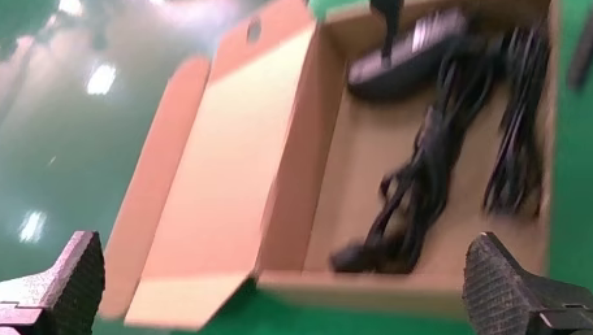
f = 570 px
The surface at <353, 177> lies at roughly 47.9 cm from the camera.
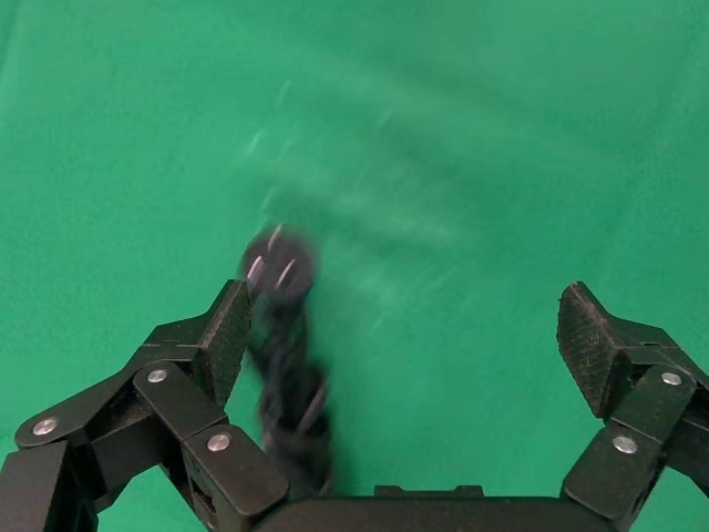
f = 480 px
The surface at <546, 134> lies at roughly 24.3 cm from the camera.
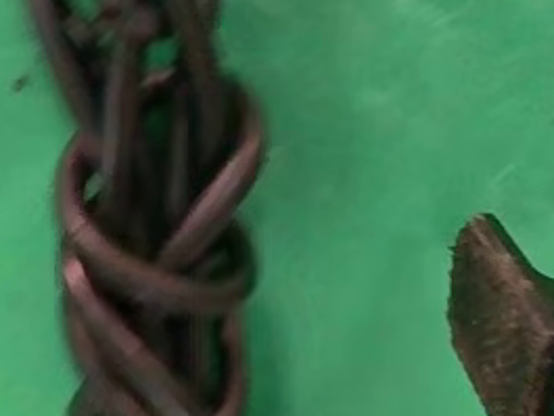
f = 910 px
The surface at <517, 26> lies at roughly 17.4 cm from the camera.
